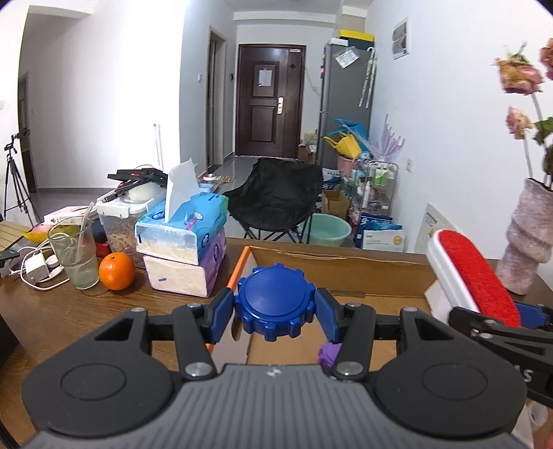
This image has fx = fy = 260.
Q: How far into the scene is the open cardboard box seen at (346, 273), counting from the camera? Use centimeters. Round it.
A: 38
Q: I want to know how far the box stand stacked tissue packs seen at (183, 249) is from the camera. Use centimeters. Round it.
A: 33
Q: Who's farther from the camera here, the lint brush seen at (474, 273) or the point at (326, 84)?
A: point at (326, 84)
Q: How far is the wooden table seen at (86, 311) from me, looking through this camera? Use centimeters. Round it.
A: 31
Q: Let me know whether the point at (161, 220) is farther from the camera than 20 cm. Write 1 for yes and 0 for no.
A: 1
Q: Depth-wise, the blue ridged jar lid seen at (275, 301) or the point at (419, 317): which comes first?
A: point at (419, 317)
